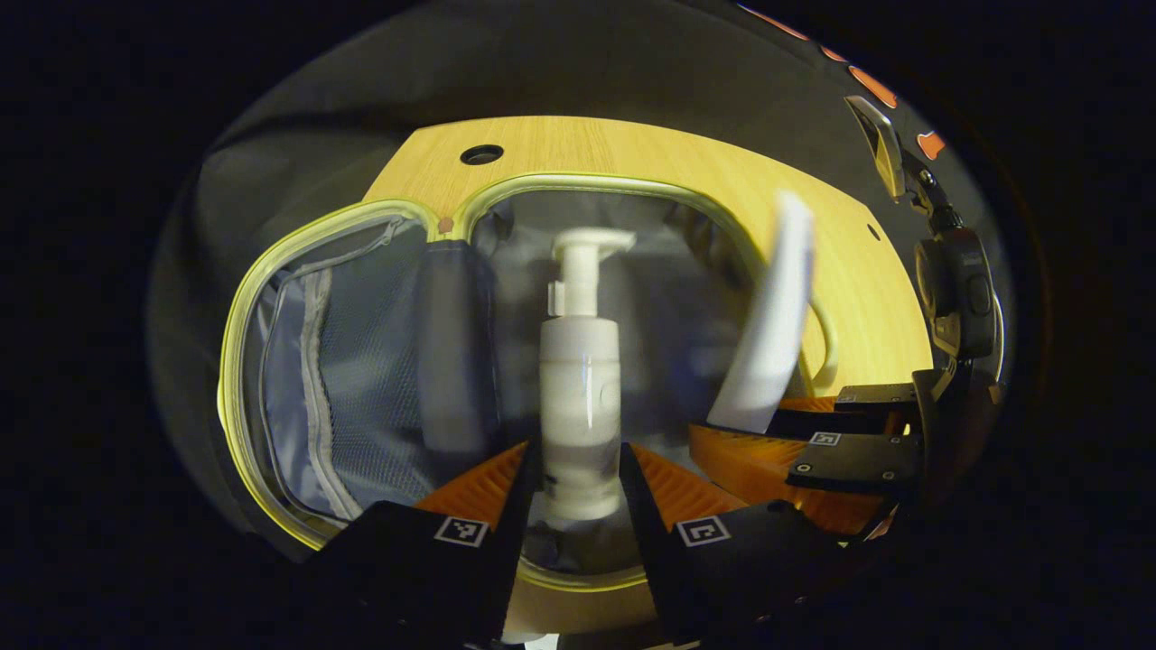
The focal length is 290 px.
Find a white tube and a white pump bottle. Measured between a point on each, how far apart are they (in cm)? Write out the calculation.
White tube: at (760, 371), depth ≈ 12.8 cm
White pump bottle: at (580, 335), depth ≈ 13.5 cm
Offset across the image ≈ 9.7 cm
Depth offset = 13.5 − 12.8 = 0.7 cm
Straight-line distance = √(offset across the image² + depth offset²) = √(9.7² + 0.7²) = 9.7 cm
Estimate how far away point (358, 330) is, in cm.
17.3
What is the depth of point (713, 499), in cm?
8.2
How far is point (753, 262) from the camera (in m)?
0.169
